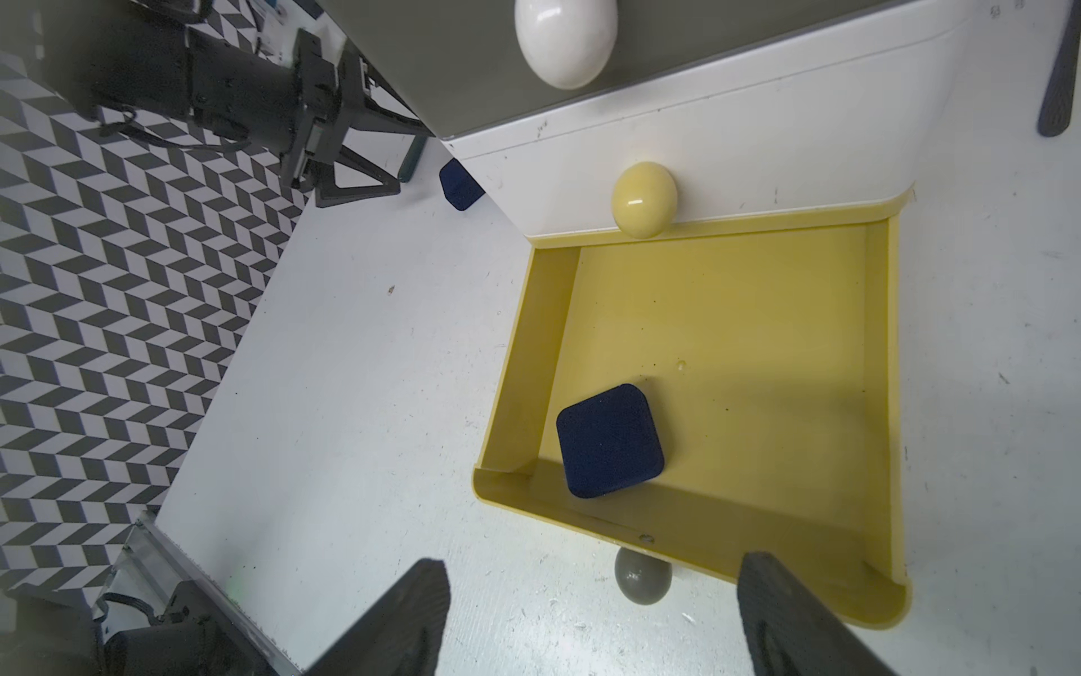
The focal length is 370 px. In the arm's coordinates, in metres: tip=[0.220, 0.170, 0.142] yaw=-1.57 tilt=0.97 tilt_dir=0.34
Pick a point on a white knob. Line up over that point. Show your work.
White knob: at (564, 31)
Where the gripper would land: (666, 559)
Gap right in the image ~ 0.015 m (measured in the arm's xy plane; from this camera angle, the point appears left of the landing spot)
Gap up in the image ~ 0.121 m
Image right, in the arm's axes = (cos(yaw), sin(yaw)) = (cos(-1.57), sin(-1.57)) = (0.001, -1.000)
Image up, in the arm's axes = (-sin(yaw), cos(yaw)) = (1.000, 0.001)
Move = gap right * image right + gap up * image up = 0.015 * (0.001, -1.000) + 0.121 * (1.000, 0.001) = (0.121, -0.015) m
Goal = tip + move = (0.220, 0.170) + (0.121, -0.015) = (0.341, 0.155) m
Length of the move = sqrt(0.121**2 + (-0.015)**2) = 0.122 m
Lined up before moving (within 0.02 m)? 0.122 >= 0.02, so no
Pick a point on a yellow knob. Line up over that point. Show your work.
Yellow knob: at (643, 193)
Where the gripper would land: (666, 559)
Gap right in the image ~ 0.018 m (measured in the arm's xy plane; from this camera angle, the point appears left of the landing spot)
Gap up in the image ~ 0.128 m
Image right, in the arm's axes = (cos(yaw), sin(yaw)) = (cos(-1.57), sin(-1.57)) = (0.001, -1.000)
Image up, in the arm's axes = (-sin(yaw), cos(yaw)) = (1.000, 0.001)
Move = gap right * image right + gap up * image up = 0.018 * (0.001, -1.000) + 0.128 * (1.000, 0.001) = (0.128, -0.018) m
Goal = tip + move = (0.220, 0.170) + (0.128, -0.018) = (0.348, 0.152) m
Length of the move = sqrt(0.128**2 + (-0.018)**2) = 0.129 m
Lined up before moving (within 0.02 m)? 0.129 >= 0.02, so no
